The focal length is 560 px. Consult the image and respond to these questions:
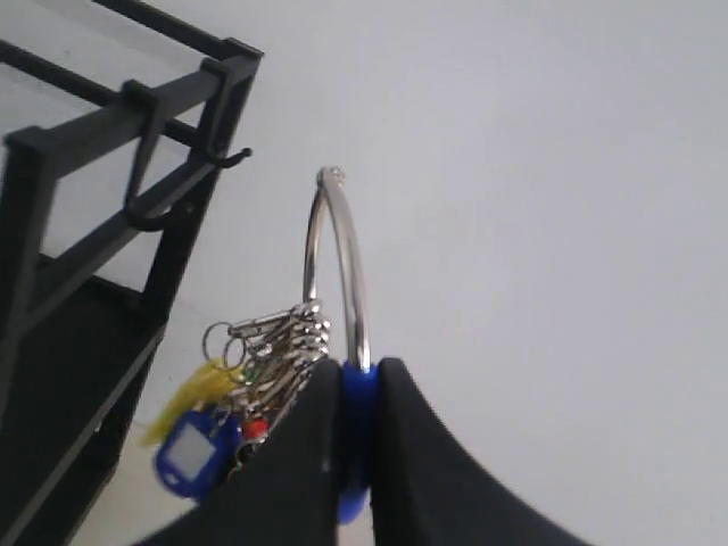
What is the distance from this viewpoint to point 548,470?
547mm

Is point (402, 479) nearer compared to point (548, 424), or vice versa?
point (402, 479)

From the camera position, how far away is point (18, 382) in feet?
1.119

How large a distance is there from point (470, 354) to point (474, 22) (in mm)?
272

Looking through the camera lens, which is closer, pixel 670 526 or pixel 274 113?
pixel 274 113

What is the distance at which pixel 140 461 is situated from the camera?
53.2cm

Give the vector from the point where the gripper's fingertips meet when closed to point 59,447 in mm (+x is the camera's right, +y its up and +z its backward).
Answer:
(-169, -79, -196)

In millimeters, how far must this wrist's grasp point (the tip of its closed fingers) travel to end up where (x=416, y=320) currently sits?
369

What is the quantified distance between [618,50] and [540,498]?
42.5cm

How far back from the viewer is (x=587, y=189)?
1.387 feet

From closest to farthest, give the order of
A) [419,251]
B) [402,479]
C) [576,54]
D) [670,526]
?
[402,479] → [576,54] → [419,251] → [670,526]

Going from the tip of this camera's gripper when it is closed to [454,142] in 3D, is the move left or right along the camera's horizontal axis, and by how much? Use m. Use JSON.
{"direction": "right", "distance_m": 0.069}

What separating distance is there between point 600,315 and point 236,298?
1.011 ft

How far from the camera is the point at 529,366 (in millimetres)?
496

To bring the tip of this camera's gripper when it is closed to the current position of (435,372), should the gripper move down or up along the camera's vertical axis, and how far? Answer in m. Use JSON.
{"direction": "down", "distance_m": 0.079}

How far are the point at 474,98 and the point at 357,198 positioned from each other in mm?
115

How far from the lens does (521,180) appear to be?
424 mm

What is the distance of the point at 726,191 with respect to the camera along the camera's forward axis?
416 millimetres

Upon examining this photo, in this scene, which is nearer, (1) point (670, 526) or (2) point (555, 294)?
(2) point (555, 294)

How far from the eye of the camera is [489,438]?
53.5cm

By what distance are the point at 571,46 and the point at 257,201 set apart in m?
0.255

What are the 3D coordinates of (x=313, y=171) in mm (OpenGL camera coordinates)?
(-38, 61, -434)

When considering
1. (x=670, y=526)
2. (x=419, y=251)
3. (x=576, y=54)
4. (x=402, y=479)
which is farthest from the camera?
(x=670, y=526)

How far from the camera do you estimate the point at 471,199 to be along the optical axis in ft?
1.422

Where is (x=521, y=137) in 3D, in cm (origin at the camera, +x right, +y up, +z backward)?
(11.6, 8.2, -41.0)

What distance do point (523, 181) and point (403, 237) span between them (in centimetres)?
10.2

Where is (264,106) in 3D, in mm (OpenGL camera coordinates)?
(-72, 106, -415)
